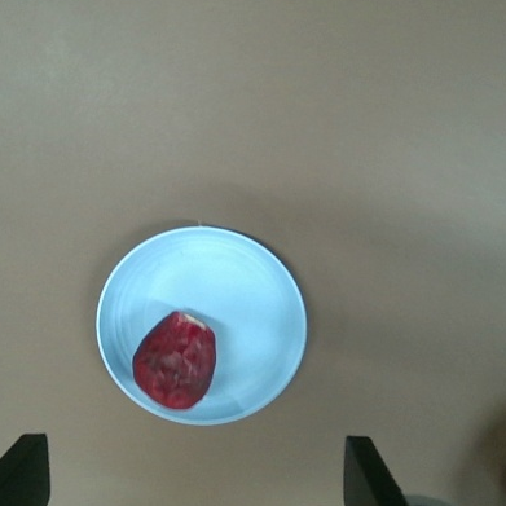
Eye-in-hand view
For the blue plate, the width is 19.8 centimetres.
A grasp on the dark red apple at (174, 361) requires a jaw opening of about 7.0 centimetres.
Looking through the camera, the blue plate is about 48.6 centimetres away.
